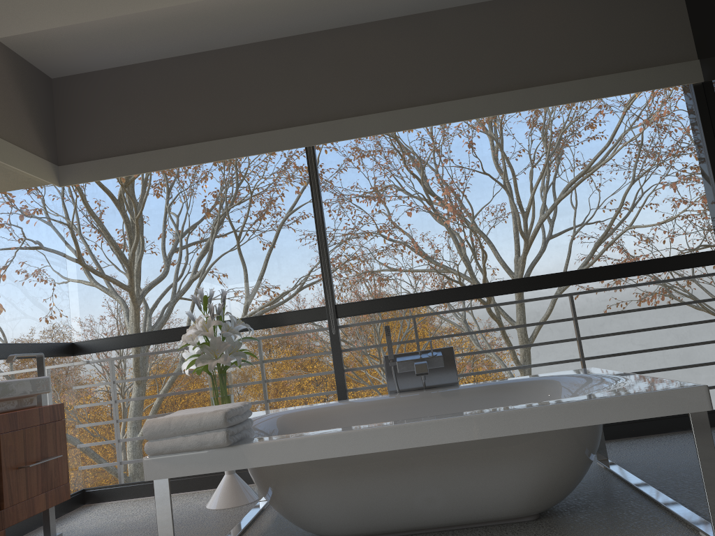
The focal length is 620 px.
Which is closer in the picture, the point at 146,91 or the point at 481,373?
the point at 146,91

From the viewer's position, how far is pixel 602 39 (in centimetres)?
415

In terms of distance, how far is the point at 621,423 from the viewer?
3.87 metres

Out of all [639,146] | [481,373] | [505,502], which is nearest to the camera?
[505,502]

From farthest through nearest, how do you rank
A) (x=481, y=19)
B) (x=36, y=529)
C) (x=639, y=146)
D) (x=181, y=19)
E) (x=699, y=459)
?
(x=639, y=146)
(x=481, y=19)
(x=181, y=19)
(x=36, y=529)
(x=699, y=459)

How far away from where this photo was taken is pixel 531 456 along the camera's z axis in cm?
231

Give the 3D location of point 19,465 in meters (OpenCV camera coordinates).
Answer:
(-1.53, 0.92, 2.80)

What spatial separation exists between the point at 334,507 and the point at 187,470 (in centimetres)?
60

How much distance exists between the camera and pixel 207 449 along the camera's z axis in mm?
2181

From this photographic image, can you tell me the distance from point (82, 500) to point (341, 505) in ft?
8.30

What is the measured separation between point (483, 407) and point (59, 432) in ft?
7.10

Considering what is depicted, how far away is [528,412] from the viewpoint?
2.10 metres

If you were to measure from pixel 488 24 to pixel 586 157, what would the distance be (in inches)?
93.5

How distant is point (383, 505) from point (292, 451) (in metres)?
0.50

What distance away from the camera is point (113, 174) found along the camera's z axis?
435 centimetres

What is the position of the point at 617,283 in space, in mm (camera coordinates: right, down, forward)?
(6659, 543, 15853)

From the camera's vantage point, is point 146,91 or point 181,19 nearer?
point 181,19

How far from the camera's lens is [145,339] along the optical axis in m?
4.22

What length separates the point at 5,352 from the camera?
3553 millimetres

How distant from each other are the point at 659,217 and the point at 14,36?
5532 millimetres

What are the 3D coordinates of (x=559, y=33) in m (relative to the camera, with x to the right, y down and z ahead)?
(1.37, -1.55, 4.18)

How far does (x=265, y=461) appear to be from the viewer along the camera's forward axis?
216cm

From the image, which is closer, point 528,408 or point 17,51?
point 528,408
